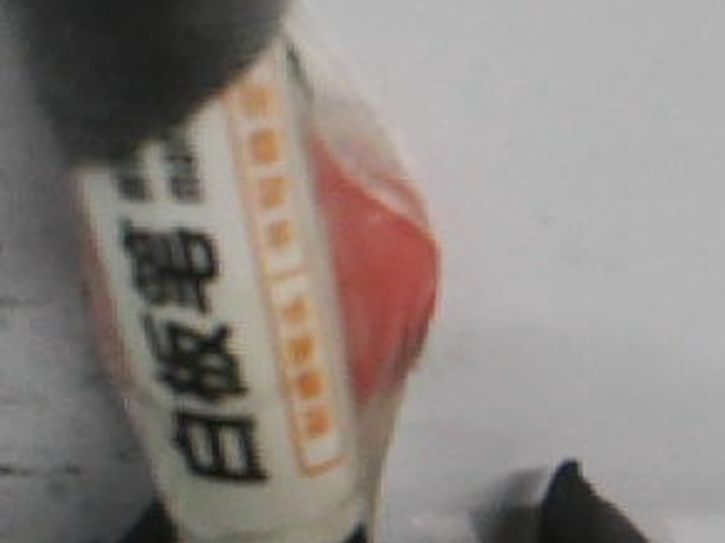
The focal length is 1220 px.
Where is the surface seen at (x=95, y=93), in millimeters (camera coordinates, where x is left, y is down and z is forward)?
(16, -11, 76)

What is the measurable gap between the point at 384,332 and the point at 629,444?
0.128 feet

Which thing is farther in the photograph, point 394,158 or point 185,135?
point 394,158

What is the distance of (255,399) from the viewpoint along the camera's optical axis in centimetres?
8.6

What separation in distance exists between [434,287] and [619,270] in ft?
0.075

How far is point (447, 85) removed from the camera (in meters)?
0.105

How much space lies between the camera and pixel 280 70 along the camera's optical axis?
7.9 cm

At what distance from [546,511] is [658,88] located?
40 millimetres

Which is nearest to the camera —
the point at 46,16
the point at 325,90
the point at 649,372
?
the point at 46,16

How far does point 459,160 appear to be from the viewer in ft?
0.355

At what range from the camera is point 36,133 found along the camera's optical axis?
104 millimetres

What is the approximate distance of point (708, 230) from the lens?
0.113 metres

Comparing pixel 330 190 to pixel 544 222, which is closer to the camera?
pixel 330 190

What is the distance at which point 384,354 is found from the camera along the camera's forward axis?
96 mm

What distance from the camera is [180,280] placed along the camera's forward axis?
0.268 ft

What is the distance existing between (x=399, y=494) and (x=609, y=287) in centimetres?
2.9

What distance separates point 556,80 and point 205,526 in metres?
0.048

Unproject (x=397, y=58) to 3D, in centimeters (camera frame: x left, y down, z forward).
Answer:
(-0.3, -1.8, 10.4)

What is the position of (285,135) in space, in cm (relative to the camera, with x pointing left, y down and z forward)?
(0.5, -0.9, 8.0)

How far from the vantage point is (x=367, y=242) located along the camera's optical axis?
0.091 m

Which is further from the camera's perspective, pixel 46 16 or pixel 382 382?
pixel 382 382

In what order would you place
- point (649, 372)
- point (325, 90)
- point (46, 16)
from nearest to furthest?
point (46, 16)
point (325, 90)
point (649, 372)
